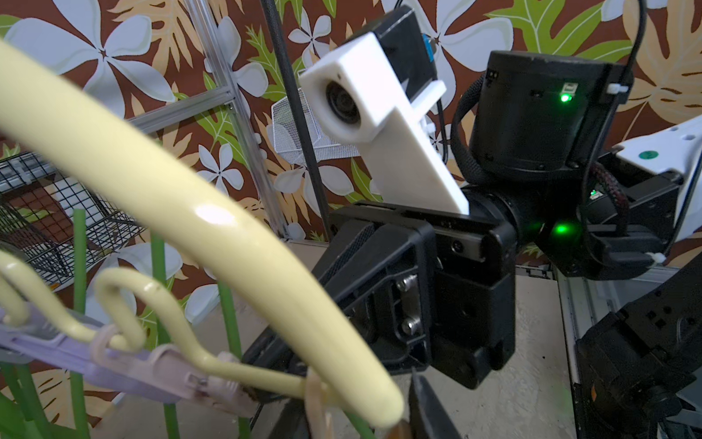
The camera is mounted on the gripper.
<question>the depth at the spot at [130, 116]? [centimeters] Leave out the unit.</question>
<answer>57</answer>
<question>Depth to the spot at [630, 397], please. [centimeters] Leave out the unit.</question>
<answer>30</answer>
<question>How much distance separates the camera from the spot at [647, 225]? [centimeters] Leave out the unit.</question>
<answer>18</answer>
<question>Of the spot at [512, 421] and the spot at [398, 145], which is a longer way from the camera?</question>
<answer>spot at [512, 421]</answer>
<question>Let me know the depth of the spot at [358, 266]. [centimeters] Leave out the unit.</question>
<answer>13</answer>
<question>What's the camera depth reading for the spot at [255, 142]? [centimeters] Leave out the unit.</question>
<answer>81</answer>
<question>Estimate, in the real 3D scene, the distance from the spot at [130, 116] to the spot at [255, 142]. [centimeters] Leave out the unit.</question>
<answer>28</answer>
